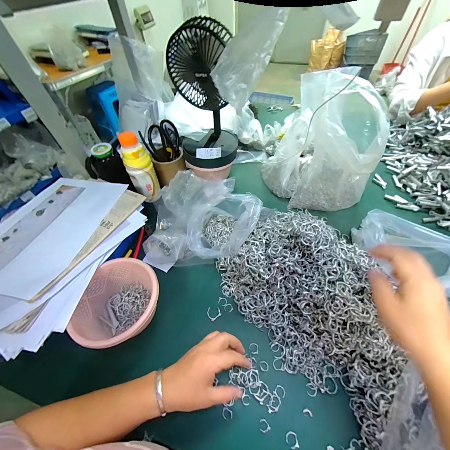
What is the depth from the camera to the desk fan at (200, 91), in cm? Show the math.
Edge pixels: (197, 16), (205, 169)
Physical span parallel to the image plane ~ 37.5 cm
Span in the image = sqrt((205 - 197)**2 + (169 - 16)**2) = 153 px
Focal length ~ 210 px
Distance from the camera = focal length * physical span / span in the image = 210 * 37.5 / 153 = 51.5 cm
